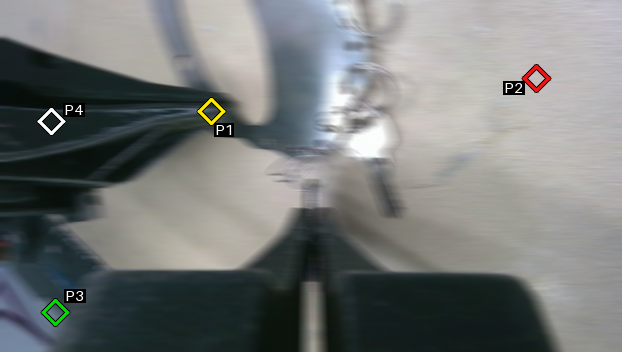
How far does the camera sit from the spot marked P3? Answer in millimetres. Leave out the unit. 353
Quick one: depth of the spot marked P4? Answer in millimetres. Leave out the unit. 120
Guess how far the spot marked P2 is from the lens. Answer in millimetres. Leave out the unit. 115
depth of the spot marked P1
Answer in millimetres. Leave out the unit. 164
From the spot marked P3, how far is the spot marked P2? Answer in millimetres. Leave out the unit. 480
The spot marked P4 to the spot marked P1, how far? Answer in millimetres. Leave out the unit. 66
